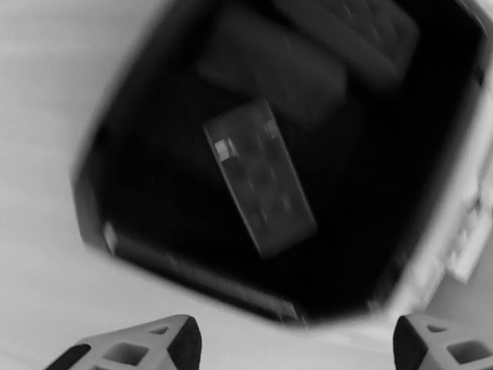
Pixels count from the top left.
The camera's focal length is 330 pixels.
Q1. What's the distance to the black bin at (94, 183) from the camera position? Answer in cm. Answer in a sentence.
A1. That's 8.0cm.

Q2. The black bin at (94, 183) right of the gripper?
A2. No.

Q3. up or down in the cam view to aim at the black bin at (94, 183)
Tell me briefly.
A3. In the picture, up.

